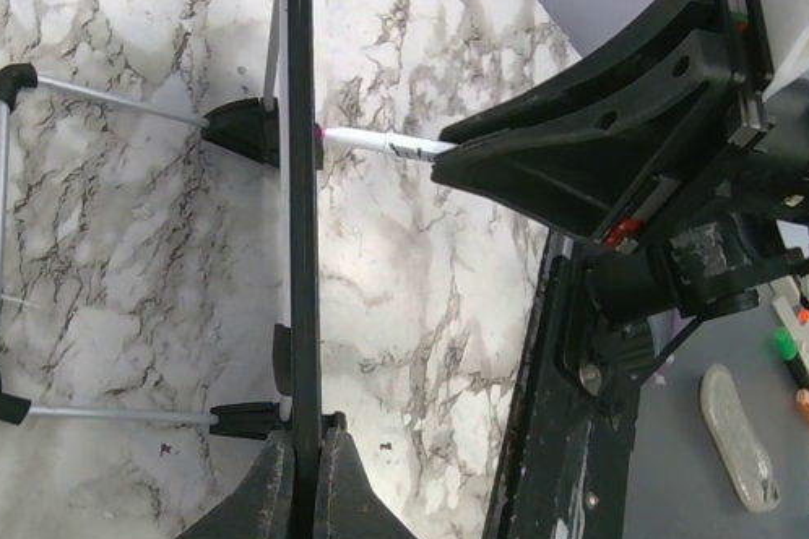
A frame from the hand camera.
**Is the white marker on the left or right of the gripper as seen in the photo?**
Right

**How far in the gripper's pointing direction does the white marker lie beyond the fingertips?**
19.8 cm

